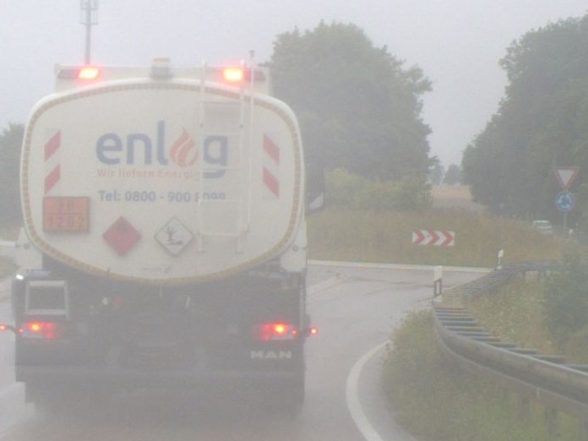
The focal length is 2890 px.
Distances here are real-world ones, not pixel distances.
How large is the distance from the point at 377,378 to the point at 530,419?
1.35 meters

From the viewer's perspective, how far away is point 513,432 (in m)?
22.9

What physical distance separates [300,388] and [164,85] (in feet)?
8.98

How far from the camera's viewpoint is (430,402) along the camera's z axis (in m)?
26.3

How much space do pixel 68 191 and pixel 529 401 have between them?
169 inches

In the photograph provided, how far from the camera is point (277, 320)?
78.4 ft

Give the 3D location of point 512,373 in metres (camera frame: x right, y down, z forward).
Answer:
(1.78, 1.24, 23.70)

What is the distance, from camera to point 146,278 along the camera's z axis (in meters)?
24.0

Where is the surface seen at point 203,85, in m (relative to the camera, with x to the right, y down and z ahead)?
(-0.76, -1.11, 24.03)

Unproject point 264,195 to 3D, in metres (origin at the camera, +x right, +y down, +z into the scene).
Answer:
(-0.24, -0.20, 24.00)

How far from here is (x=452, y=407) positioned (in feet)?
78.7

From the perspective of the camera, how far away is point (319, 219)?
24.1 m

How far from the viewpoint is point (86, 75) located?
24.1 meters

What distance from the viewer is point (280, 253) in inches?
943

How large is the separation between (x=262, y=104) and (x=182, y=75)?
697 millimetres

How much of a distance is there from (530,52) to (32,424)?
5.13 meters

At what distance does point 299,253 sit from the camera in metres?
24.0

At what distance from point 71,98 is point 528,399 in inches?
179
